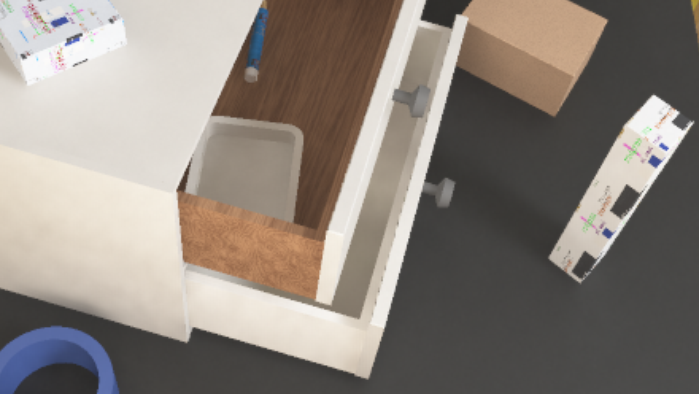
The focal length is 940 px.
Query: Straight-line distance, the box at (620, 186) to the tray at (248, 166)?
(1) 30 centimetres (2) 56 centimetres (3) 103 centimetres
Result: 1
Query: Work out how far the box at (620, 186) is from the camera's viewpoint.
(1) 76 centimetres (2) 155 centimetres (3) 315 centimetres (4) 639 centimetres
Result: 1
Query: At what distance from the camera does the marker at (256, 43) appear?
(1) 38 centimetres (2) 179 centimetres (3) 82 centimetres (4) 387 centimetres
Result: 3
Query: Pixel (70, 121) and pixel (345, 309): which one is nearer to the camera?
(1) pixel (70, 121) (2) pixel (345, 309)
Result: 1
